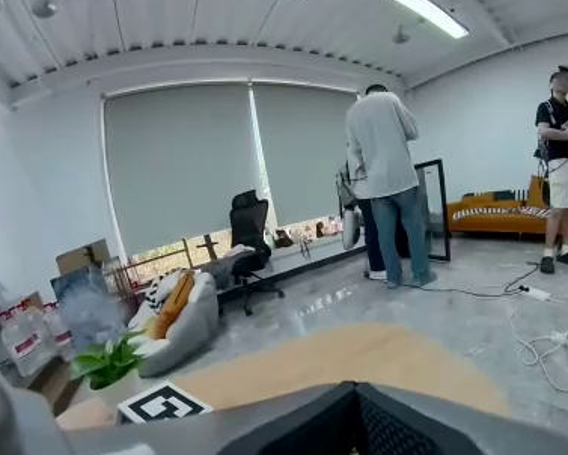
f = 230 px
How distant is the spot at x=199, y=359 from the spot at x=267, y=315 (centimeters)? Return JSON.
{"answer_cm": 62.3}
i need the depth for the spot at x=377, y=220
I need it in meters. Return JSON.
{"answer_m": 1.681}
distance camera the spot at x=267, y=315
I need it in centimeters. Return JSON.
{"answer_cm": 179.7}
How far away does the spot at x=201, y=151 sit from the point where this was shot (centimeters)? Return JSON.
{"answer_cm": 269.3}
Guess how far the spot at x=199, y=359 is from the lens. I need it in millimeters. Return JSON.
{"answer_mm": 1374}
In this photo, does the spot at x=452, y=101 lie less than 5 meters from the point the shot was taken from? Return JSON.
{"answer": true}
